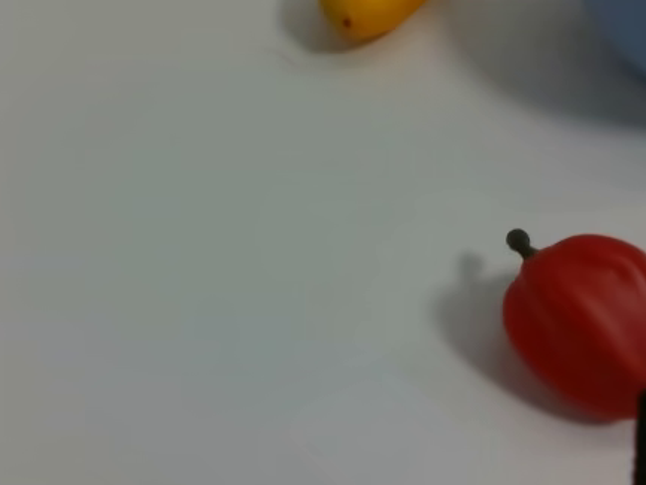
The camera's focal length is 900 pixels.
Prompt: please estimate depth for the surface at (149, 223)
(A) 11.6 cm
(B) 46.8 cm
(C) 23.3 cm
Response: (B) 46.8 cm

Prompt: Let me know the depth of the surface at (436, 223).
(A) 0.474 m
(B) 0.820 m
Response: (A) 0.474 m

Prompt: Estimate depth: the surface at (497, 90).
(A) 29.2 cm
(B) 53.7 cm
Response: (B) 53.7 cm

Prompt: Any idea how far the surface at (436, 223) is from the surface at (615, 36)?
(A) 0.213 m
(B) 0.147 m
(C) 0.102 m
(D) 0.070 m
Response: (B) 0.147 m

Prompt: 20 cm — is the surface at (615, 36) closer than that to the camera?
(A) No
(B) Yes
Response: (A) No

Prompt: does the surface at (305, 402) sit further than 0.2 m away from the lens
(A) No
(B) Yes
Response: (B) Yes

